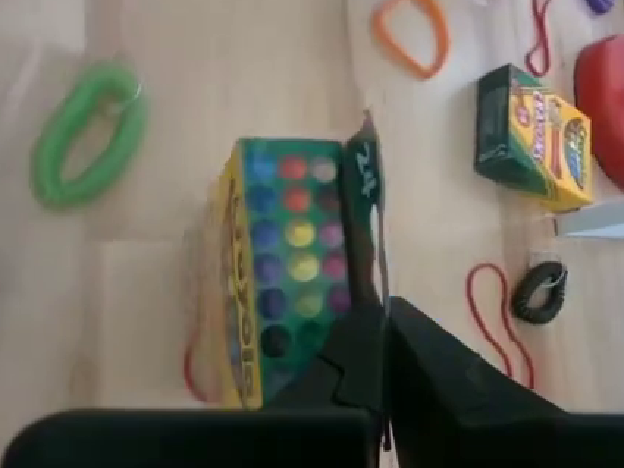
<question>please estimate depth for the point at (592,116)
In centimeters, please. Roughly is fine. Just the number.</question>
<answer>39</answer>
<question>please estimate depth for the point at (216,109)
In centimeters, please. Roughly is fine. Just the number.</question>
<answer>23</answer>
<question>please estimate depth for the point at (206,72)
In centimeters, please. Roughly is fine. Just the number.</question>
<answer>23</answer>
